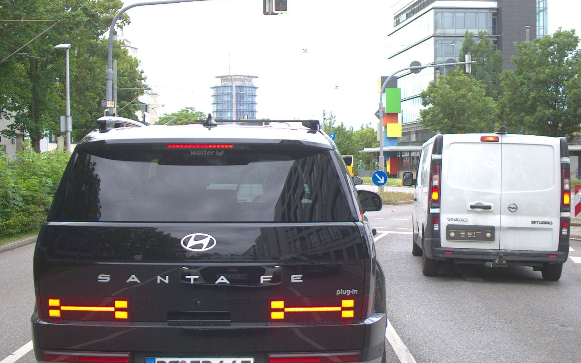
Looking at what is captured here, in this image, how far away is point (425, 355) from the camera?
27.3ft

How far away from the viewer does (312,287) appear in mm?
4896

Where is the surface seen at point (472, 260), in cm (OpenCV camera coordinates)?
(231, 100, 1329)

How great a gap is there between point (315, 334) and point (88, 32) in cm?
4745

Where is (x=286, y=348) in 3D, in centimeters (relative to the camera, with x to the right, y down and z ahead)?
(-2, 79, 499)

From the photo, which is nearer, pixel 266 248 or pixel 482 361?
pixel 266 248

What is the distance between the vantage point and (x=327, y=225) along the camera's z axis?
4.97 meters

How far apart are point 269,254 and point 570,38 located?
64.6 m

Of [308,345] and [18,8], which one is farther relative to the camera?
[18,8]

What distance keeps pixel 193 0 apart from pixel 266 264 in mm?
24386

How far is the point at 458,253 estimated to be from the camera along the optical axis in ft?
43.6

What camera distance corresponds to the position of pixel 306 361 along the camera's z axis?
487cm

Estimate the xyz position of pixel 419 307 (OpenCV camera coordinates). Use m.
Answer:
(1.39, 1.34, 11.21)

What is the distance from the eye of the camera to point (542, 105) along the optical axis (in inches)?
2623

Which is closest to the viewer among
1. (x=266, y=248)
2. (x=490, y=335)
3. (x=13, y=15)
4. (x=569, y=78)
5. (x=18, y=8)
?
(x=266, y=248)

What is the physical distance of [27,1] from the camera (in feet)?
138

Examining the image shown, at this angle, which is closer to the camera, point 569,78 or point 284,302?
point 284,302

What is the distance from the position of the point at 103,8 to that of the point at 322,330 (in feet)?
150

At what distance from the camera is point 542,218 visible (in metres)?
13.3

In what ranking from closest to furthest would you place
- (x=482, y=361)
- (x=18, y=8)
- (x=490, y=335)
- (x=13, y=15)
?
1. (x=482, y=361)
2. (x=490, y=335)
3. (x=18, y=8)
4. (x=13, y=15)

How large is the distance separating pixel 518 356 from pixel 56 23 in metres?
41.0

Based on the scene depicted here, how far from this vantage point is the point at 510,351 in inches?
337

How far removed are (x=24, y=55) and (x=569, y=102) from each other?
117ft
